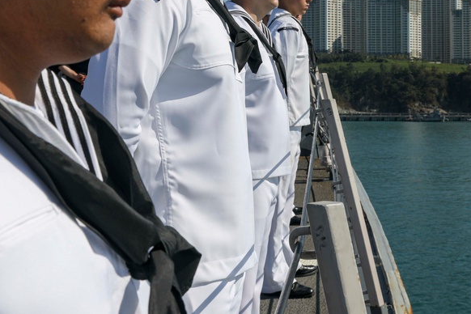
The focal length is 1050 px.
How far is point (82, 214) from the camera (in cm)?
223.8
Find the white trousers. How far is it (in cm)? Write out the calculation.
Pixel: (283, 224)
Endpoints: (272, 292), (296, 127)
Apparent span = √((296 - 272)² + (292 - 127)²) = 167 px
Real span ≈ 77.3 cm
Distance = focal length · real span / apparent span = 1050 · 77.3 / 167 = 486.0 cm
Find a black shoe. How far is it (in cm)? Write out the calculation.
Pixel: (294, 292)
Endpoints: (260, 296), (312, 290)
Apparent span = √((312 - 260)² + (296 - 290)²) = 52 px
Real span ≈ 23.5 cm
Distance = focal length · real span / apparent span = 1050 · 23.5 / 52 = 474.5 cm
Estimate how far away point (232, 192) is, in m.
3.017
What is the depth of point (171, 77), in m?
3.056
